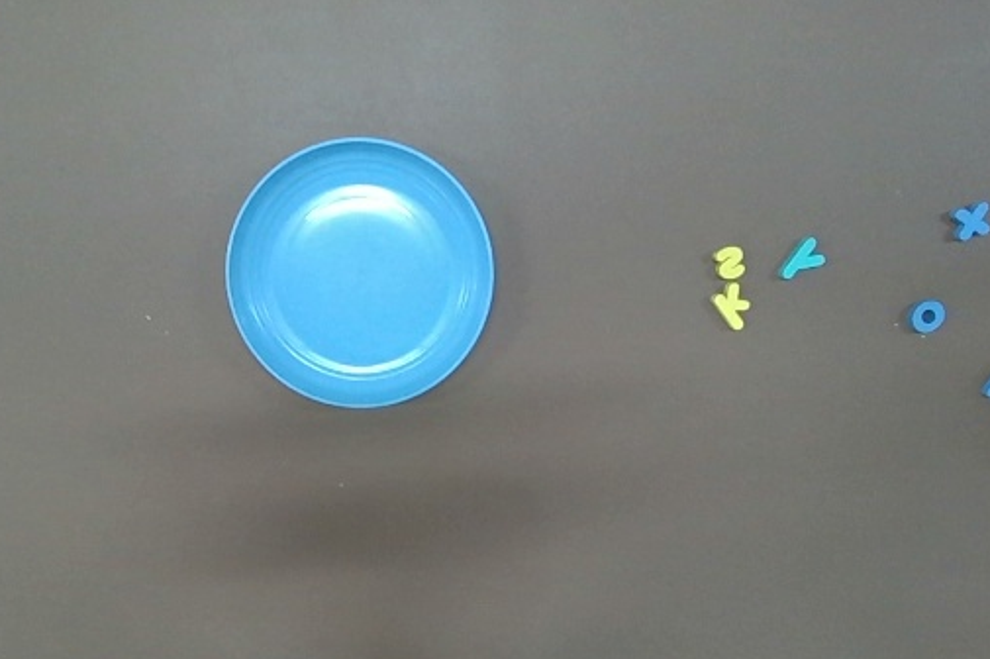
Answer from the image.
The blue plate @ column 359, row 271 is at a depth of 58cm.
Side to side, the width of the blue plate @ column 359, row 271 is about 20cm.
